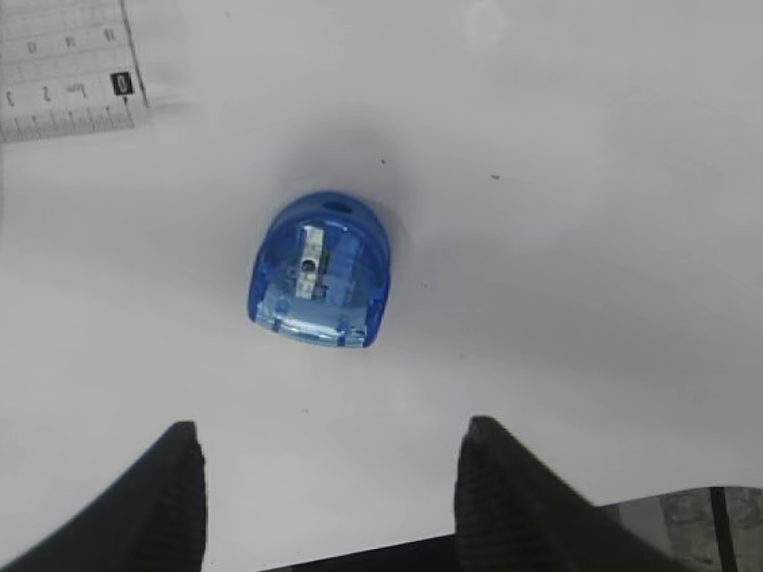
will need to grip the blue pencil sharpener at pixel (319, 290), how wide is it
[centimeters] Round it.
~3 centimeters
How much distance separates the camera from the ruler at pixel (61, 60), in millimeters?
~155 millimeters
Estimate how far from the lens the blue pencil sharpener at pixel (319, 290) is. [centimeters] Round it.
~17 centimeters
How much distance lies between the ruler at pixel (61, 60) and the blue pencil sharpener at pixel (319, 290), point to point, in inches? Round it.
~3 inches
